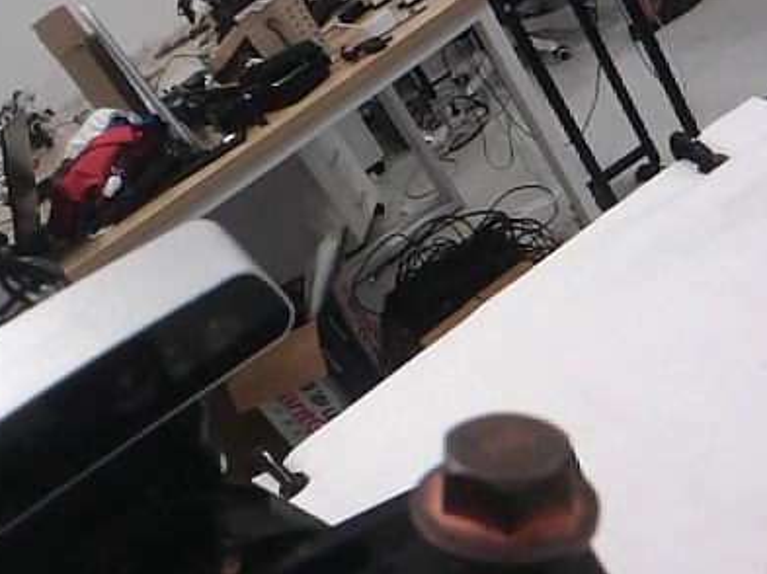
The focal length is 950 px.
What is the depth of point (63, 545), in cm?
20.3
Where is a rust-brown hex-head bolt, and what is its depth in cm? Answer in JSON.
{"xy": [512, 498], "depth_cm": 9.8}
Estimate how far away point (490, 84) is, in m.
3.424
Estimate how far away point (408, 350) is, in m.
2.052
